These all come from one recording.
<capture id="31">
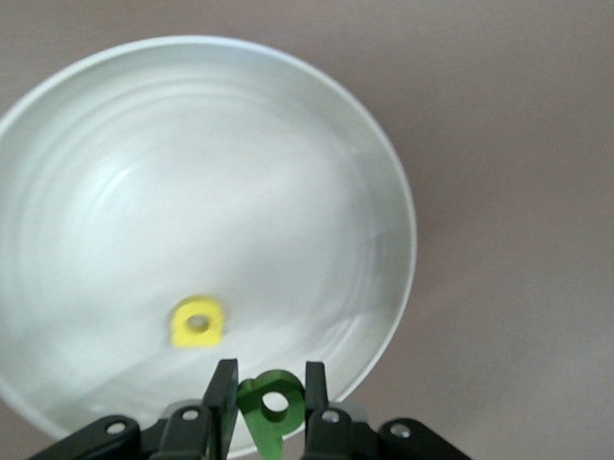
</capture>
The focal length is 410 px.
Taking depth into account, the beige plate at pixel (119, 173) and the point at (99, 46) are 2 inches apart.
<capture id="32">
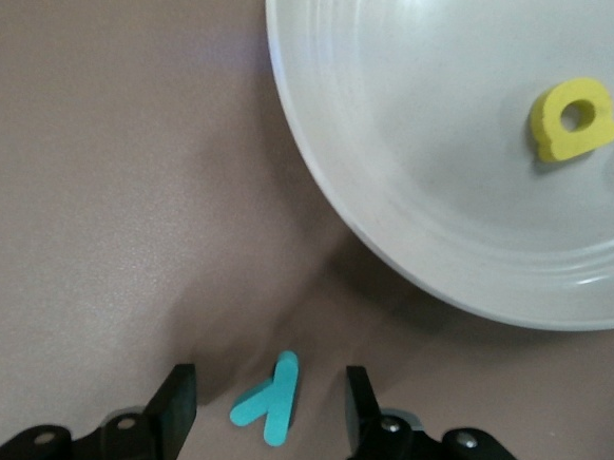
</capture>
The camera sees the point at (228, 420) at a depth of 6 inches.
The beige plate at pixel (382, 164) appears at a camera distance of 5 inches.
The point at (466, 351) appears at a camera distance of 6 inches.
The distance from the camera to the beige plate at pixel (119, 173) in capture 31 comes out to 7 inches.
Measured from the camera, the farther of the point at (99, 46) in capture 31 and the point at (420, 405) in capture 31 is the point at (420, 405) in capture 31.
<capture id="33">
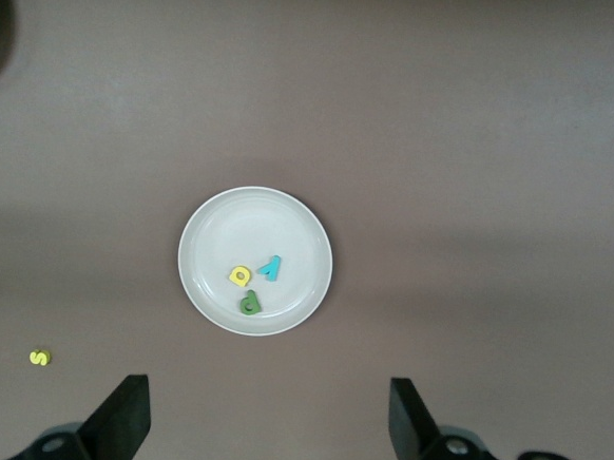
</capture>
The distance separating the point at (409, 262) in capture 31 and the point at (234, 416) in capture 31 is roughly 4 inches.
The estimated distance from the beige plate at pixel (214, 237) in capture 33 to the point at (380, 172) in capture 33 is 9 inches.
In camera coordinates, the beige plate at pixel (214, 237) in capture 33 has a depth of 21 inches.
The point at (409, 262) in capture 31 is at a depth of 8 inches.
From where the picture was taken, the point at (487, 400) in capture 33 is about 23 inches away.
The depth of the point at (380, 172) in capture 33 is 21 inches.
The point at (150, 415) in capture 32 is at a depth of 5 inches.
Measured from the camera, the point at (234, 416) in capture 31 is 6 inches away.
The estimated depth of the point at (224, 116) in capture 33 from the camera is 20 inches.
